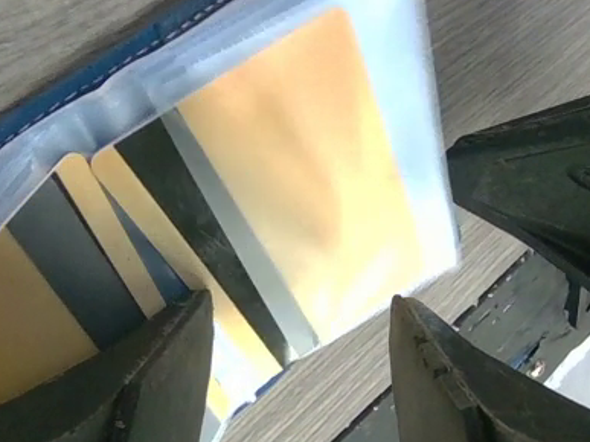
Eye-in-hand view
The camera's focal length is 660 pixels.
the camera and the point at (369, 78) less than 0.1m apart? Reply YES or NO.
NO.
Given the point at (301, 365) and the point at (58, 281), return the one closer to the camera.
The point at (58, 281).
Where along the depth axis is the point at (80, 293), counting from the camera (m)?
0.130m.
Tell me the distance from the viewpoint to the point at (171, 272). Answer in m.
0.142m.
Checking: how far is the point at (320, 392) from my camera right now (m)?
0.208m.
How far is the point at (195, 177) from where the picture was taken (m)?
0.131m.
